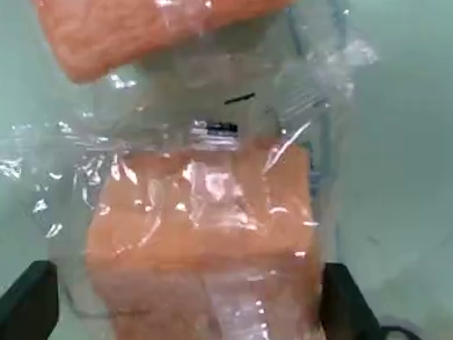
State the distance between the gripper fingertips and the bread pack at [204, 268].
around 3.5 centimeters
